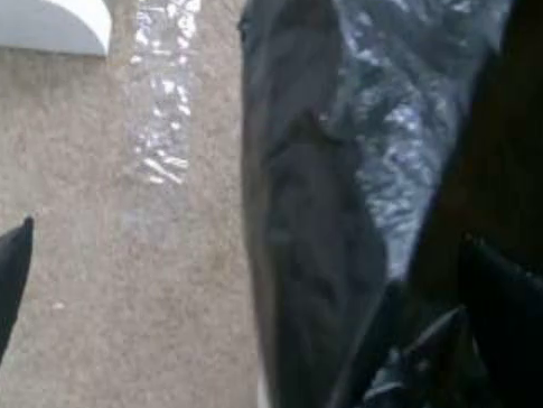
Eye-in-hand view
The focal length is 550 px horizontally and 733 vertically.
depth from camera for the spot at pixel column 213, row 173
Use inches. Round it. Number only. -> 16
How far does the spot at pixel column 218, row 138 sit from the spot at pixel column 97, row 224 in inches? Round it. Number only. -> 4
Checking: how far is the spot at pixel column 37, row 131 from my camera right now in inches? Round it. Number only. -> 16
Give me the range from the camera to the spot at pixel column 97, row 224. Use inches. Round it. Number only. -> 15
